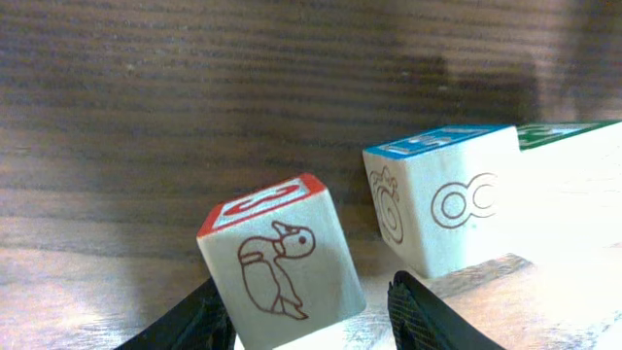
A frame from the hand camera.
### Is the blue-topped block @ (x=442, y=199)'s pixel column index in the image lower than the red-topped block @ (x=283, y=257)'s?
no

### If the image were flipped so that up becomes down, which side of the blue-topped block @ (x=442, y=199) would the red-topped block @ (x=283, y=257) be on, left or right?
left

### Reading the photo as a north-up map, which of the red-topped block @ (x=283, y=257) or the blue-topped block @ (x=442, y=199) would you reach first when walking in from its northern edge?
the blue-topped block

